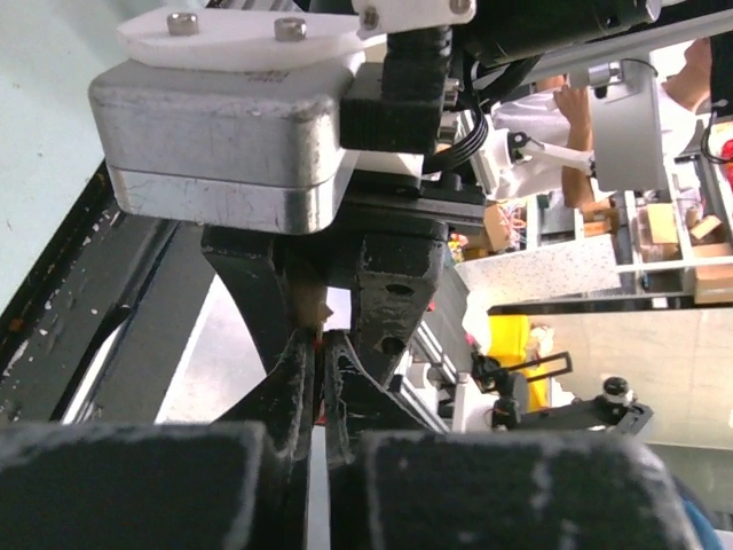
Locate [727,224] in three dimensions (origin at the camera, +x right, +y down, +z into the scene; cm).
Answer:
(274.0, -38.9, 394.6)

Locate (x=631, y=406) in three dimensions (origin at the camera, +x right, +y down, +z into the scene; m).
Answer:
(0.485, 0.241, 0.939)

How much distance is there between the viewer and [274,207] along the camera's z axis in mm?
83

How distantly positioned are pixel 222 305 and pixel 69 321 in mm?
154

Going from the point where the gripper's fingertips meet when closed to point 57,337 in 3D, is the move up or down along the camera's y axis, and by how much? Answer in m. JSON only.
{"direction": "down", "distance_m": 0.024}

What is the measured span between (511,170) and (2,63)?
4.599 ft

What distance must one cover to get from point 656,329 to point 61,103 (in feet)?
15.77

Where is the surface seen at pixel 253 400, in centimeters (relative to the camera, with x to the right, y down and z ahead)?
(-2.0, 2.3, 8.7)

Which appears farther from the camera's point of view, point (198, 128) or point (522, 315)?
point (522, 315)

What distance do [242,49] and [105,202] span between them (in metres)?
0.33

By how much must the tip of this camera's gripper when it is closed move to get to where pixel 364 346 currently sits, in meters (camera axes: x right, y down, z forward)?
(0.014, 0.005, 0.011)

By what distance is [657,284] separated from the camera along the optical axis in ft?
13.67

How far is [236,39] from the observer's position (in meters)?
0.08

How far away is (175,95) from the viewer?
0.07 m

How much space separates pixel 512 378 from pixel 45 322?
3.27 meters

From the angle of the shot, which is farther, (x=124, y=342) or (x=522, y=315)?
(x=522, y=315)

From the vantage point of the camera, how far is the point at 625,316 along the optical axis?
14.228 ft

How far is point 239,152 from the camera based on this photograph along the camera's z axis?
77mm

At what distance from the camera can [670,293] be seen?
4.16 metres

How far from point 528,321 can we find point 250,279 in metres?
4.55

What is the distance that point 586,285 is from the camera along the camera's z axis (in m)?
4.21

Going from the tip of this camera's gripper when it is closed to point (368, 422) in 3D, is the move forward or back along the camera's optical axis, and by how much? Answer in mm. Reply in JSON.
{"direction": "back", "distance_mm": 70}

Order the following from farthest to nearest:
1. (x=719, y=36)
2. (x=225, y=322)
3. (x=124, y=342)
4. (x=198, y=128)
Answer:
1. (x=719, y=36)
2. (x=225, y=322)
3. (x=124, y=342)
4. (x=198, y=128)

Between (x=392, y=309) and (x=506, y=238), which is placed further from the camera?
(x=506, y=238)

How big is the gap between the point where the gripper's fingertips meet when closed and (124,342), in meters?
0.27

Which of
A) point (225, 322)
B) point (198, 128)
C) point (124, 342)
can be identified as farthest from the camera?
point (225, 322)

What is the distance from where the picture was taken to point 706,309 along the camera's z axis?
13.413ft
